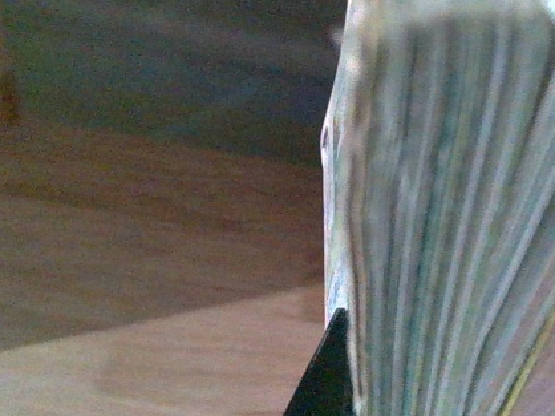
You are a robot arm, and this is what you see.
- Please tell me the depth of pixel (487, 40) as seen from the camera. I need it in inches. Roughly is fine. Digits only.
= 3
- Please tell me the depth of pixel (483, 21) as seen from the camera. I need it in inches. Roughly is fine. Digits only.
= 3
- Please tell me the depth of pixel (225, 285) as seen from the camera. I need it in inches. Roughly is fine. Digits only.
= 14
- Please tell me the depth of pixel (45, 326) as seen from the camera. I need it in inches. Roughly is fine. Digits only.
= 13
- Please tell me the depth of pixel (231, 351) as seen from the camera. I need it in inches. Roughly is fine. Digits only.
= 13
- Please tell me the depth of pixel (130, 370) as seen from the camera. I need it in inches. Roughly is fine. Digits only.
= 12
